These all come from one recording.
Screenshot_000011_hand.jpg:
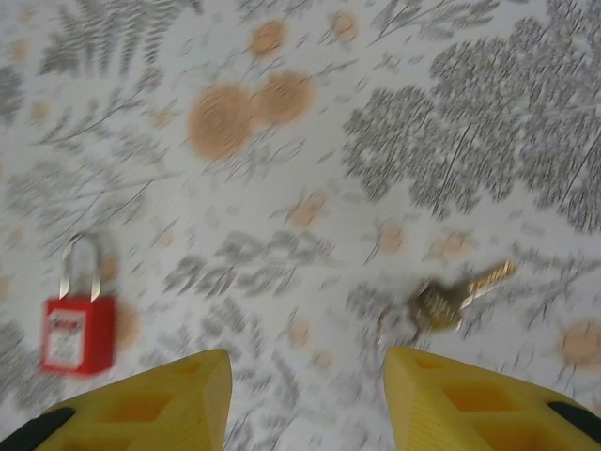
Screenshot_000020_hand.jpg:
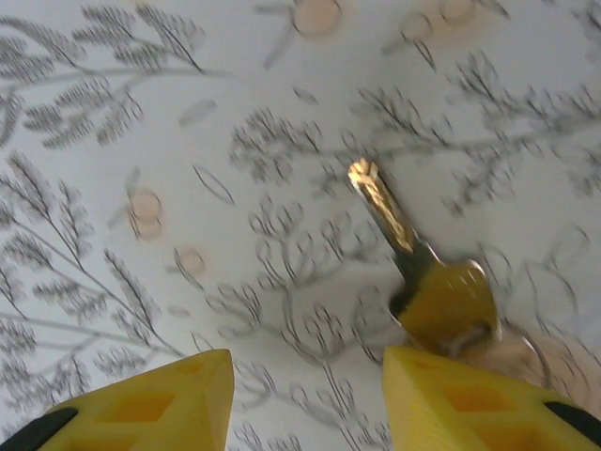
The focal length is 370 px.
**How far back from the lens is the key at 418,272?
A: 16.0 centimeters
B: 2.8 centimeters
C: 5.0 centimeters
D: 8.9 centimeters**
D

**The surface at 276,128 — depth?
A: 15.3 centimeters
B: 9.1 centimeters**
B

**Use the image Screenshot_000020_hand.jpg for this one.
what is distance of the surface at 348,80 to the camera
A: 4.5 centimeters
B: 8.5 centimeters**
B

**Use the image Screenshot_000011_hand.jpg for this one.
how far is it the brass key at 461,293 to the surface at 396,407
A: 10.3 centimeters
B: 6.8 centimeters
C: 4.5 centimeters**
A

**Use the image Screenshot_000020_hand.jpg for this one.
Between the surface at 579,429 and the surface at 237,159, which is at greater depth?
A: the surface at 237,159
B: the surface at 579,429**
A

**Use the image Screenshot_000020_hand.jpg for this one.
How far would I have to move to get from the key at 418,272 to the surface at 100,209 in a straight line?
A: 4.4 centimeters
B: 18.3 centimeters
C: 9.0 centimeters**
C

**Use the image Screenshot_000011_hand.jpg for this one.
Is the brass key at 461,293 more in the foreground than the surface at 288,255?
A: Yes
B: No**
A

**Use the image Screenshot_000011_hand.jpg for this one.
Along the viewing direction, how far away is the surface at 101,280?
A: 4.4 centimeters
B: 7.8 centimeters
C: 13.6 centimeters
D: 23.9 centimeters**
D

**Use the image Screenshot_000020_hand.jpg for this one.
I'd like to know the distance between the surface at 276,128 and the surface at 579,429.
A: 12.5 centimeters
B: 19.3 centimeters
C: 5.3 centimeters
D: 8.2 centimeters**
D

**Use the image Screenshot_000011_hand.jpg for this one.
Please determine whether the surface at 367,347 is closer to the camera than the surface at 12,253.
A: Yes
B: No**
A

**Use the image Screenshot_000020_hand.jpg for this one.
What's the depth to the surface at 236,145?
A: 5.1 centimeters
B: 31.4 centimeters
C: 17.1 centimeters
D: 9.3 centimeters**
D

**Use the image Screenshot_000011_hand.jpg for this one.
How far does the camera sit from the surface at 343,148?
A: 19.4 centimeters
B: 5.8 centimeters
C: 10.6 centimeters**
A

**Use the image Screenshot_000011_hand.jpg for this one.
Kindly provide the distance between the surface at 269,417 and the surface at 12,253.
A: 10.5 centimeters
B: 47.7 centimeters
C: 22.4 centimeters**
C

